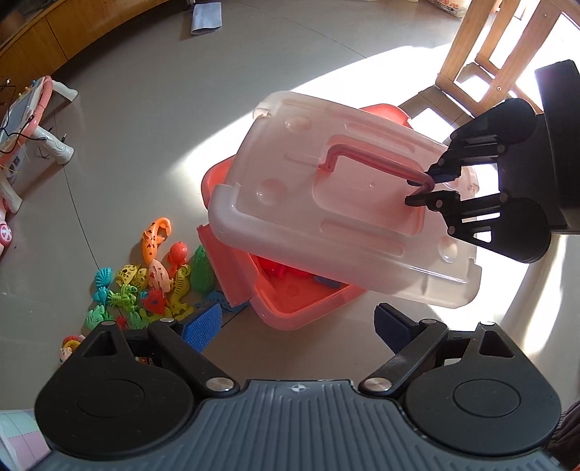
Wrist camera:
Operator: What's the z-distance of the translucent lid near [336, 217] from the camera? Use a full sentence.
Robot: The translucent lid near [336, 217] is at a depth of 215 mm.
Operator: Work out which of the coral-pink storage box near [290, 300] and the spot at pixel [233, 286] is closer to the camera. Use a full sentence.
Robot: Between the coral-pink storage box near [290, 300] and the spot at pixel [233, 286], the one more in the foreground is the spot at pixel [233, 286].
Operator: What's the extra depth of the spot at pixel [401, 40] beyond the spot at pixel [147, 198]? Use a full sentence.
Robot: Along the optical axis, the spot at pixel [401, 40] is offset behind the spot at pixel [147, 198] by 214 mm.
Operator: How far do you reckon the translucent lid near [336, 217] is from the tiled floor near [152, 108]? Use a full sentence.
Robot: The real-world distance between the translucent lid near [336, 217] and the tiled floor near [152, 108] is approximately 557 mm.
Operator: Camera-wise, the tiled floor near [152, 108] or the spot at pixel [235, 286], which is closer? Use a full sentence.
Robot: Out of the tiled floor near [152, 108] and the spot at pixel [235, 286], closest to the camera is the spot at pixel [235, 286].
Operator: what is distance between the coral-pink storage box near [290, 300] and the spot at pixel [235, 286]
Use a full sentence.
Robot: Between the coral-pink storage box near [290, 300] and the spot at pixel [235, 286], the distance is 136 mm.
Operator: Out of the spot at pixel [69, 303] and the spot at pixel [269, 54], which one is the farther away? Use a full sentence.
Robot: Of the two, the spot at pixel [69, 303] and the spot at pixel [269, 54], the farther is the spot at pixel [269, 54].
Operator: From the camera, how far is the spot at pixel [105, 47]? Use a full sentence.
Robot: The camera's distance to the spot at pixel [105, 47] comes out to 637 mm.
